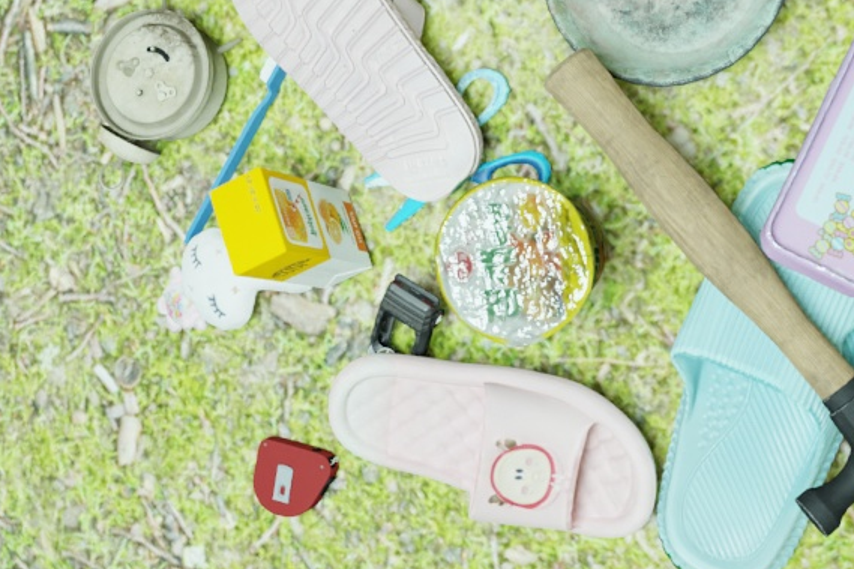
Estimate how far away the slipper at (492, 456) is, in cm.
88.5
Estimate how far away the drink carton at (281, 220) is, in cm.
91.4
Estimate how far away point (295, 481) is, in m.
0.963
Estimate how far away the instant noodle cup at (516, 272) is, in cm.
86.2
